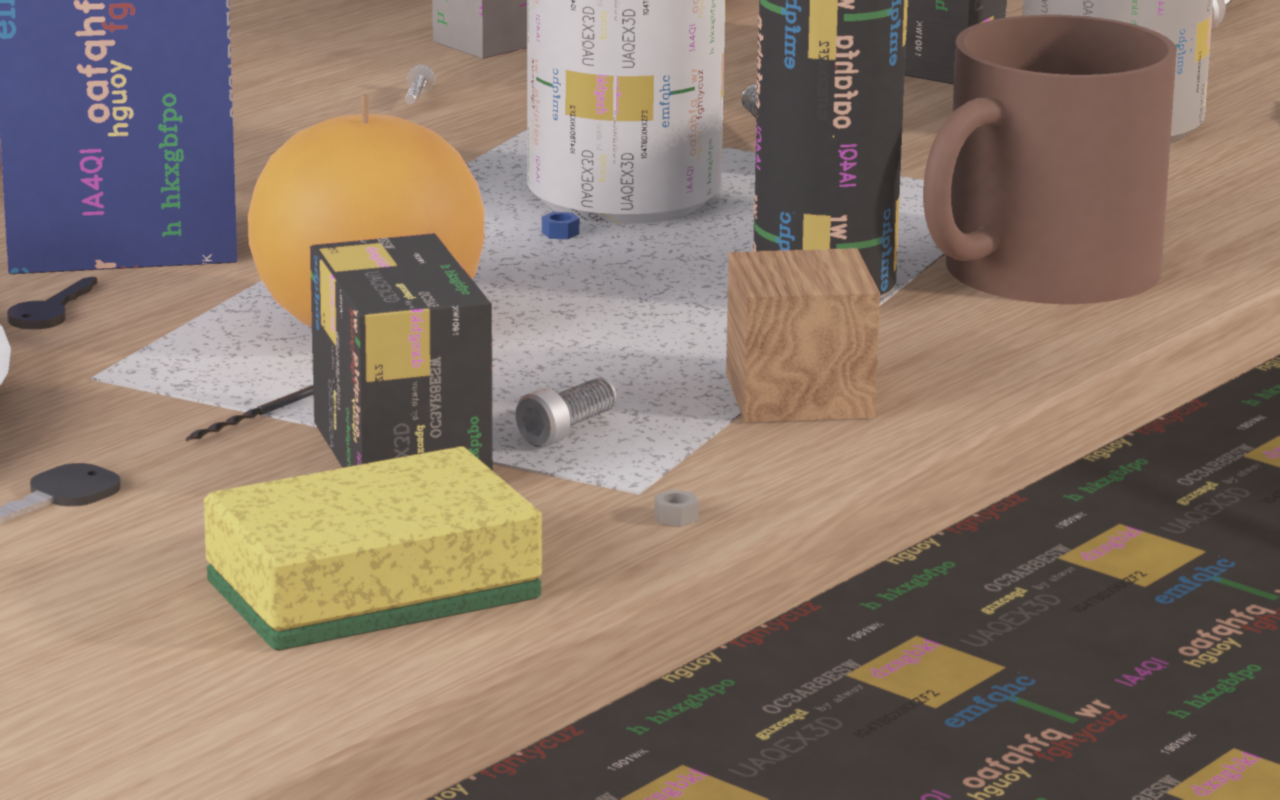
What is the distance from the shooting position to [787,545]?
1161 millimetres

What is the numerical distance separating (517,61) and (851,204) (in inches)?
13.61

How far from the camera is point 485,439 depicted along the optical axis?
3.871 feet

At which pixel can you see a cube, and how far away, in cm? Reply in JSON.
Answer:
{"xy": [802, 335], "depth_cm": 123.2}

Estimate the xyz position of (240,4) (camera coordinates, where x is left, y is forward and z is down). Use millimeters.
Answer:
(186, 1712, -184)

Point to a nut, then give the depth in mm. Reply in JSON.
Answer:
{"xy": [560, 225], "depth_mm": 1408}

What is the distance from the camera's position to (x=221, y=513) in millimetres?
1099

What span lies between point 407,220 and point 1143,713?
1340 millimetres

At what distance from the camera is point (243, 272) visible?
1.375 metres

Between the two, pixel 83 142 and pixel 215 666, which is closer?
pixel 215 666

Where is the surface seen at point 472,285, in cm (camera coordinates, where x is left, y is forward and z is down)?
(5.4, 117.7, -3.7)

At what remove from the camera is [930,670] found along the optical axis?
2566mm

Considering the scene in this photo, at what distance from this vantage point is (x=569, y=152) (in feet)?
4.653

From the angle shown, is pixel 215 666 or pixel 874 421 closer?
pixel 215 666

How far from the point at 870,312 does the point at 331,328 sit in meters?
0.182

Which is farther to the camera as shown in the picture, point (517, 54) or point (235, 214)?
point (517, 54)

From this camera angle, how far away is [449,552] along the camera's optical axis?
109.1 centimetres

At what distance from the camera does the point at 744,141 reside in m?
1.529

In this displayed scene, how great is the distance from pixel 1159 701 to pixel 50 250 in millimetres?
1318
